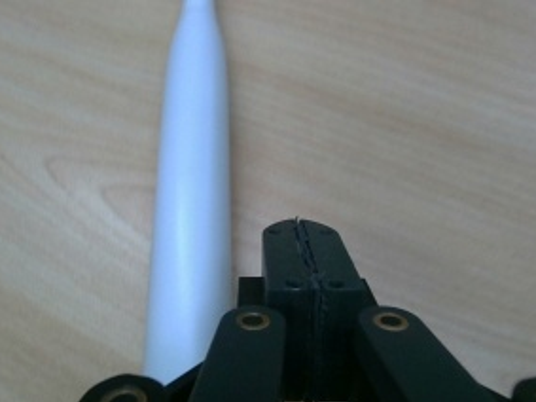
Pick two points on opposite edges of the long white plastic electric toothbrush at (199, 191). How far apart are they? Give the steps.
Physical size ≈ 2.5 cm
Opposite edges: (158, 189), (230, 194)
Size in the image = √((230 − 158)² + (194 − 189)²) = 72 px
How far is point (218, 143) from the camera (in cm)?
14.7
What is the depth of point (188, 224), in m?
0.133
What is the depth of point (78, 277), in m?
0.142
